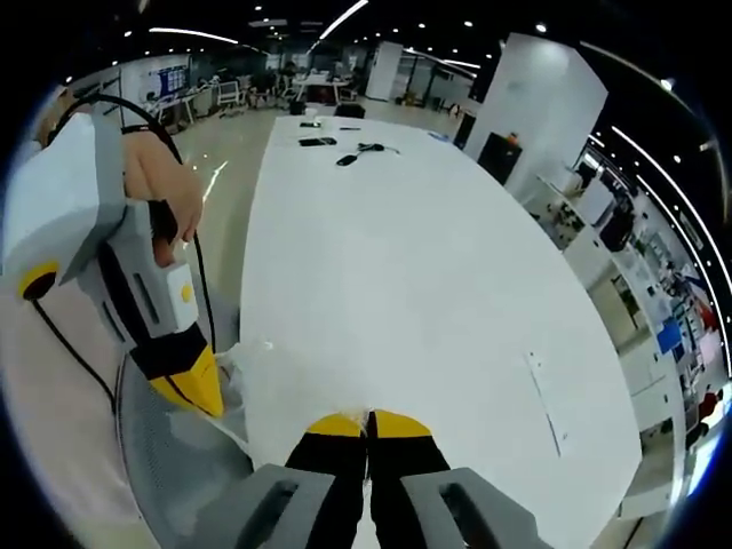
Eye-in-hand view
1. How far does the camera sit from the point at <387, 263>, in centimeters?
52.9 cm
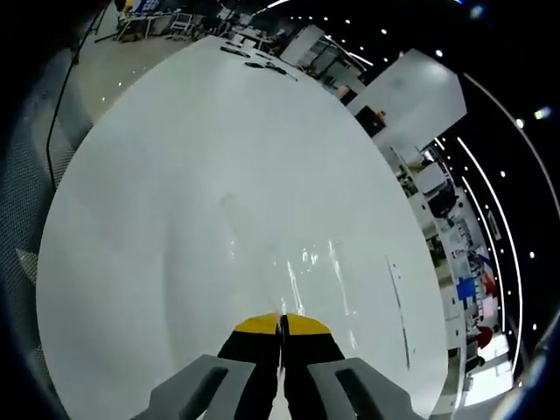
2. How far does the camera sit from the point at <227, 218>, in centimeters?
19.7 cm
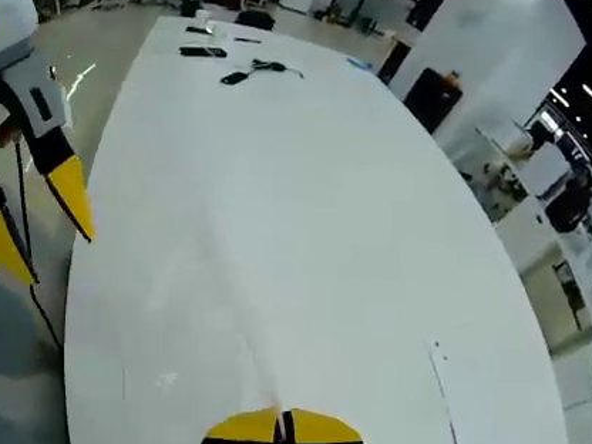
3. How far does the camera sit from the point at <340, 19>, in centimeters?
530.7 cm
